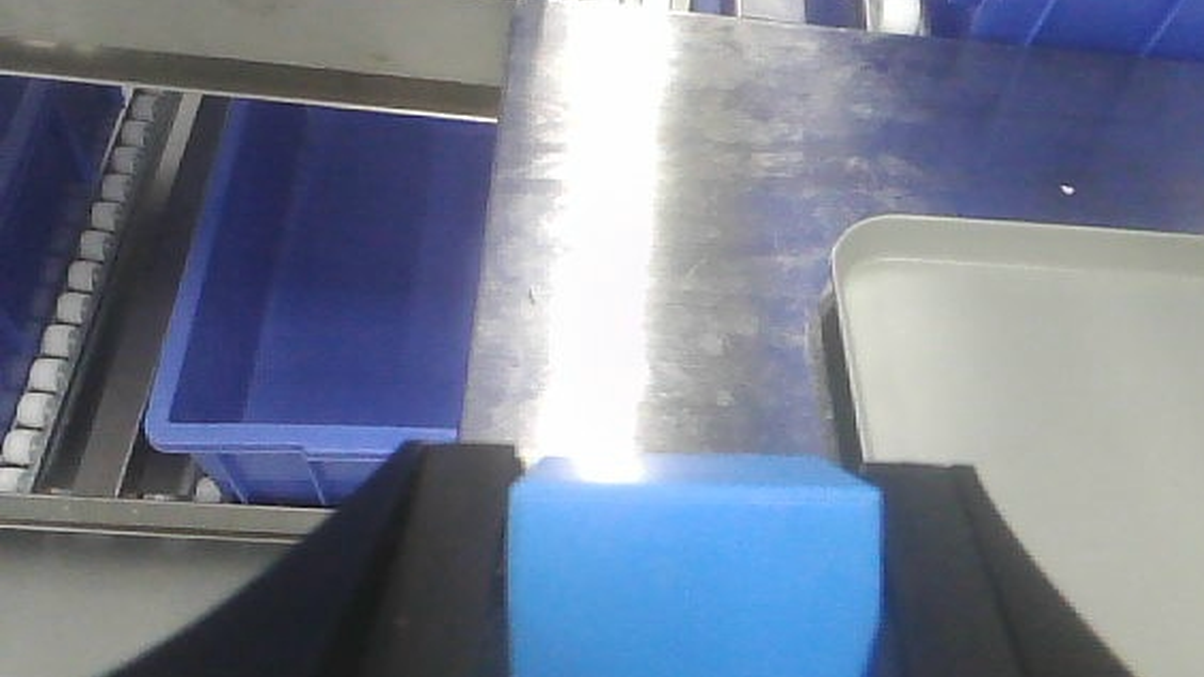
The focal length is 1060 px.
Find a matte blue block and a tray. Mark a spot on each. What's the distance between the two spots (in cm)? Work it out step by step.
Matte blue block: pixel (694, 596), depth ≈ 9.5 cm
Tray: pixel (1149, 394), depth ≈ 40.1 cm
Difference across the image ≈ 18.1 cm
Depth difference = 40.1 - 9.5 = 30.6 cm
Total distance = √(difference across the image² + depth difference²) = √(18.1² + 30.6²) = 35.6 cm
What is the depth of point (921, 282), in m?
0.419
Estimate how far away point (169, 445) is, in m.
0.800
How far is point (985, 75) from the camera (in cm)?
51.9
